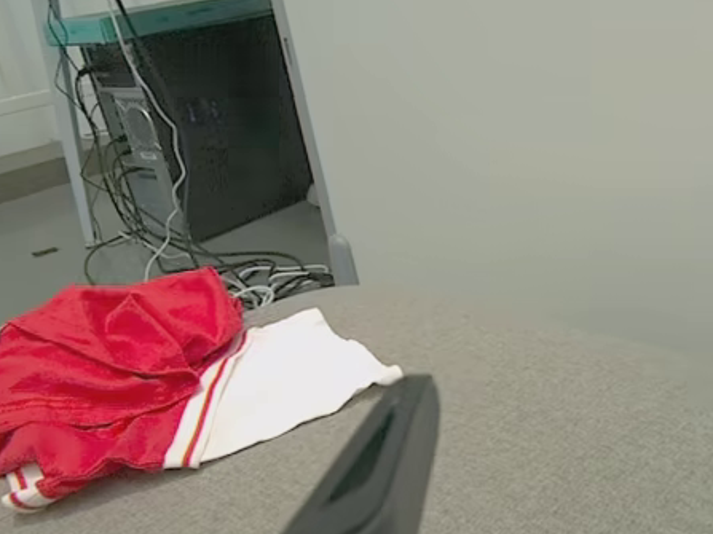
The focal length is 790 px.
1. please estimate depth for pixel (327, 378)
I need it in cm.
Approximately 49.8 cm.
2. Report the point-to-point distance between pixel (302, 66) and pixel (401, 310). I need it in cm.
Approximately 57.1 cm.
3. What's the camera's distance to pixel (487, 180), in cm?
Approximately 92.1 cm.
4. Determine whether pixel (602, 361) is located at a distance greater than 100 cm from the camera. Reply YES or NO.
NO.
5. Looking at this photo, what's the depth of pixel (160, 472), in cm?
Approximately 44.8 cm.
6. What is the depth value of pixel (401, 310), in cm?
Approximately 61.1 cm.
